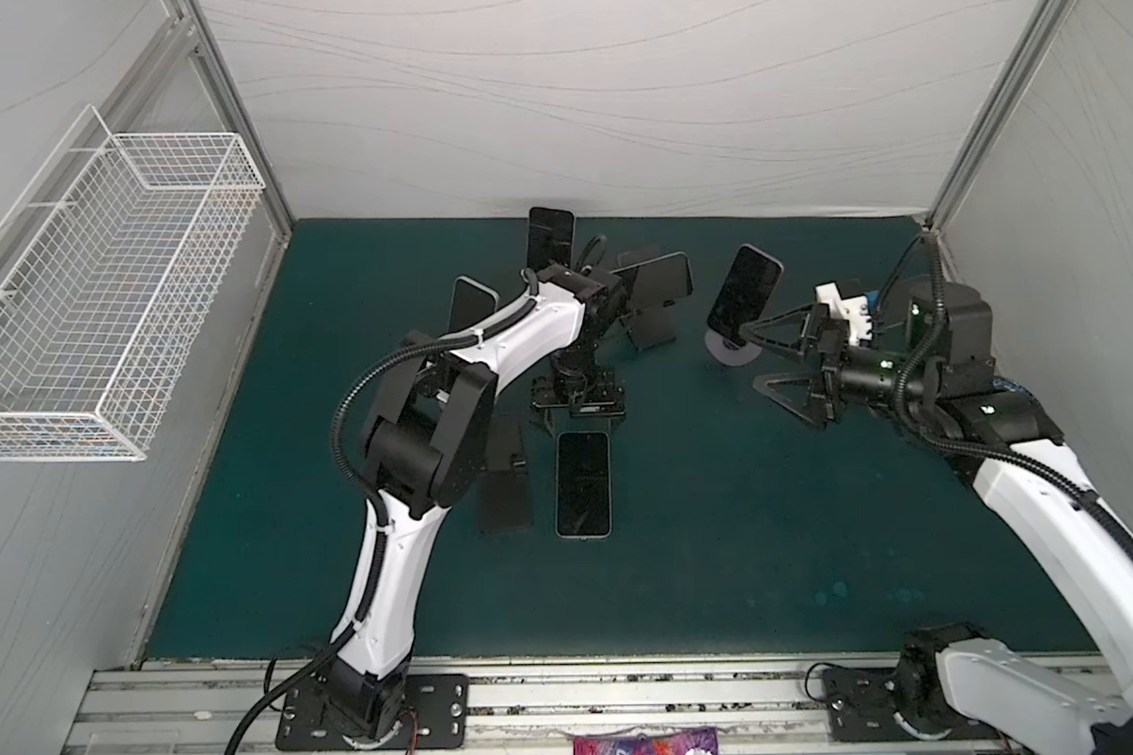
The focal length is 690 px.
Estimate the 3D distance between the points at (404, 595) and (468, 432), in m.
0.195
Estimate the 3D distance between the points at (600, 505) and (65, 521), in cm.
59.6
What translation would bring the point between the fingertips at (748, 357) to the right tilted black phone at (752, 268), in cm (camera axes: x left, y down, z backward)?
-5.9, -10.2, -23.1
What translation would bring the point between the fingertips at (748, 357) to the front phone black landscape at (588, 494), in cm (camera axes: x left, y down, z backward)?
17.4, 19.5, -15.4
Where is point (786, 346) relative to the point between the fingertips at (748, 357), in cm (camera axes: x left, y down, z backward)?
-1.7, -2.0, 8.3
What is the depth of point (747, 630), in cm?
82.0
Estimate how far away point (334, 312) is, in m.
1.122
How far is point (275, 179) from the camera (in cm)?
118.4
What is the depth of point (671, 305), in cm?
104.6
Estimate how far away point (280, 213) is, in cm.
122.3
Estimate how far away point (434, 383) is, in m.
0.608
